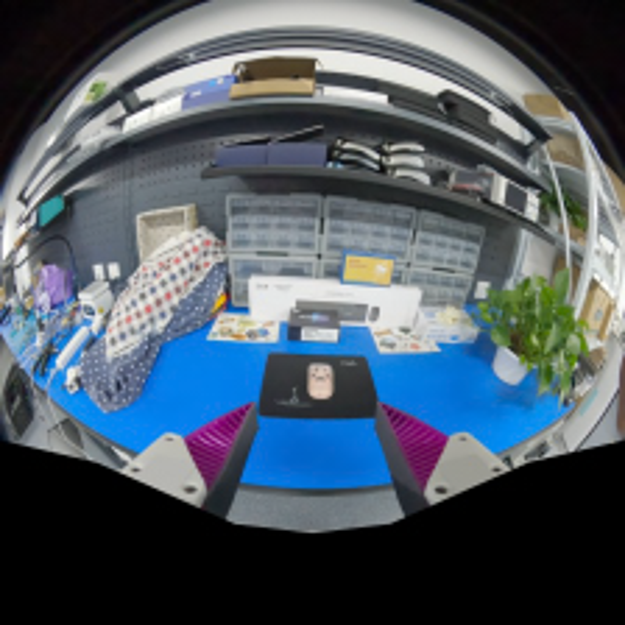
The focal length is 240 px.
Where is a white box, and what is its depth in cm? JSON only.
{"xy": [272, 297], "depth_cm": 73.4}
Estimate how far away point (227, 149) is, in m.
0.517
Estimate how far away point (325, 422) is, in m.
0.460
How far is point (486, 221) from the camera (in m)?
0.804
